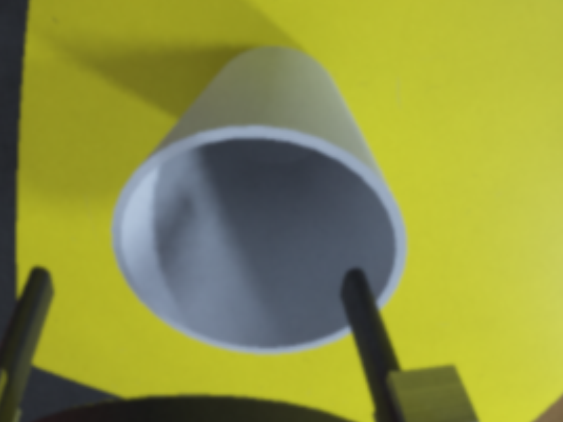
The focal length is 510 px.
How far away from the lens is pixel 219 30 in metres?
0.207

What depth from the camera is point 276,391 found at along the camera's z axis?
1.175 feet

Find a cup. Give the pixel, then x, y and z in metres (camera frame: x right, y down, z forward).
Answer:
(259, 211), at (-0.009, 0.000, 0.217)

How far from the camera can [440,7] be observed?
19.8cm

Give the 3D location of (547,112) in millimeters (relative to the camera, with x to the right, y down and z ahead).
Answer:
(131, -43, 224)

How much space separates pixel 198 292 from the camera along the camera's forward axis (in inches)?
6.96

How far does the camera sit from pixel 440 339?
0.318 meters

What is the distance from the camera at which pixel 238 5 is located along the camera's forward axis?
0.201m

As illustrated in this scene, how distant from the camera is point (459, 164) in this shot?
243 mm

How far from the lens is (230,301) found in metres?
0.181

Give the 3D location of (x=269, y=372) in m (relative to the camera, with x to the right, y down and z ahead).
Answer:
(-0.005, 0.112, 0.344)
